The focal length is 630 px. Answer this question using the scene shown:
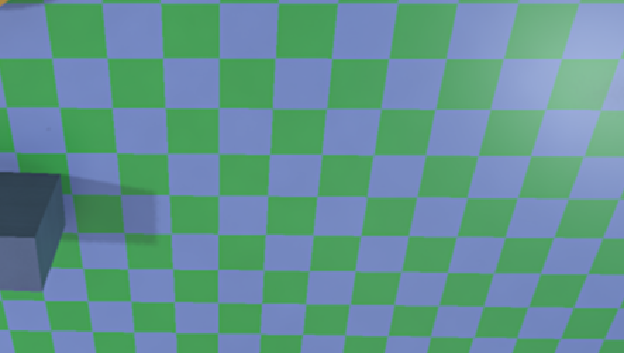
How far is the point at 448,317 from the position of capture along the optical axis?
311mm

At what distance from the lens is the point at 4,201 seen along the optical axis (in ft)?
0.73

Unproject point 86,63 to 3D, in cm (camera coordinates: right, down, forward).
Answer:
(-8.2, -4.1, 21.9)

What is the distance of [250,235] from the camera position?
272mm

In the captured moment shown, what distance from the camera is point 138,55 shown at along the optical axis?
22.0 cm

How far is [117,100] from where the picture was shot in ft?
0.75

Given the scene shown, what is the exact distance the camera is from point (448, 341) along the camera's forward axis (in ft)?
1.05

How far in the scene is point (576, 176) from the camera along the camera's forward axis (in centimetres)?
27.3

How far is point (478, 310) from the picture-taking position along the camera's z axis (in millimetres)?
310

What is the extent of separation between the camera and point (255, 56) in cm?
22.7
